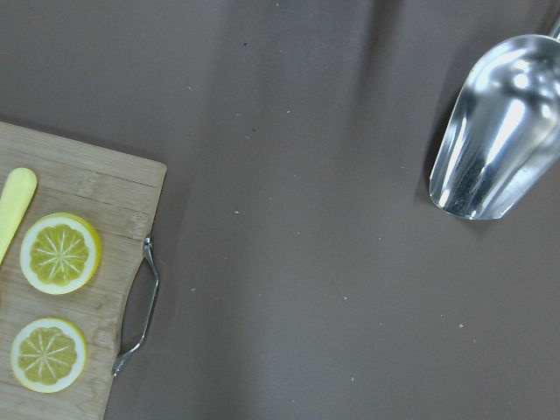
> Along the viewing direction, how far away is point (344, 315), in mm?
Somewhere near 347 millimetres.
> Distance of point (495, 283) from the lens, in mm?
About 350 millimetres from the camera.
> How much distance separates the camera from point (457, 244), in mm?
About 349 millimetres.
> Point (25, 267) — depth, in mm?
It's about 306 millimetres away.
> How far is point (325, 37) from me, looking through this camera, in mm?
That's 346 millimetres.
